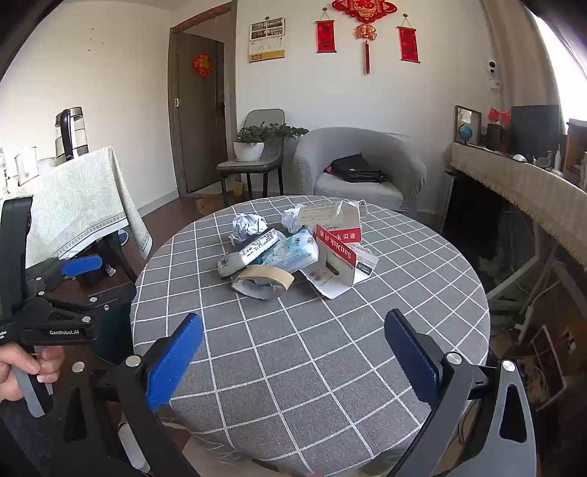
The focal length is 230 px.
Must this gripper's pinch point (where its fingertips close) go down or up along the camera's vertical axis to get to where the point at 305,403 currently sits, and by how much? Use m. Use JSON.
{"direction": "down", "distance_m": 0.075}

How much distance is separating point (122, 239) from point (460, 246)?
8.542ft

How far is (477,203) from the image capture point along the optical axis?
3.715 ft

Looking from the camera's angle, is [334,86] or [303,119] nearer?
[334,86]

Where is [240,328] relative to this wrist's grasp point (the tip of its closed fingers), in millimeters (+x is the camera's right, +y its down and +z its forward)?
(-50, 39, 68)

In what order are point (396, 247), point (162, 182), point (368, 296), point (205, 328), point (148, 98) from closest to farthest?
point (205, 328)
point (368, 296)
point (396, 247)
point (148, 98)
point (162, 182)

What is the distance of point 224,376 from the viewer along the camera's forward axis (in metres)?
0.151

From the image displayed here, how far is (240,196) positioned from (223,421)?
195.2 cm

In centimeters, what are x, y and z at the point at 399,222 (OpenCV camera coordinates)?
(20.3, -4.9, 39.5)

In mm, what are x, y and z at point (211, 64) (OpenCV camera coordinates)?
(-1026, -2300, 1980)

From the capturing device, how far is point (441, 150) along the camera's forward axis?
1309mm

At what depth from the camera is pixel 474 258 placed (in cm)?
115.5

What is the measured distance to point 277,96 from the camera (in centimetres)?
150.3

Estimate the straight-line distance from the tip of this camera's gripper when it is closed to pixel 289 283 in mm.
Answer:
87

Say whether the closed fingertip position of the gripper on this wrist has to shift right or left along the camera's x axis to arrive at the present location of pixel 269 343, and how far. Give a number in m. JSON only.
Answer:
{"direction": "left", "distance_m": 0.022}

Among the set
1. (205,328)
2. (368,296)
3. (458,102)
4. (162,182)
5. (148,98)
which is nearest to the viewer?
(205,328)

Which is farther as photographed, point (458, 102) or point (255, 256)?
point (458, 102)

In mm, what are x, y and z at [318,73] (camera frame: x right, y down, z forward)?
(192, -1308, 1316)

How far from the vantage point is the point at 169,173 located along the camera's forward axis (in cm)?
212.9

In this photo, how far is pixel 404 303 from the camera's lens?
21.6 centimetres

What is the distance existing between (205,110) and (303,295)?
287.6 cm

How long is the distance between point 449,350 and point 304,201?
0.394m

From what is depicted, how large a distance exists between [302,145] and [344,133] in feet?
1.587

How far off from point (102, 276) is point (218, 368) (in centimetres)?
145.1

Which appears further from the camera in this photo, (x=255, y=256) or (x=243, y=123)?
(x=243, y=123)

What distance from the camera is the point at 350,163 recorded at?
1375 mm

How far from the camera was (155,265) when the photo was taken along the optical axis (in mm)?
280
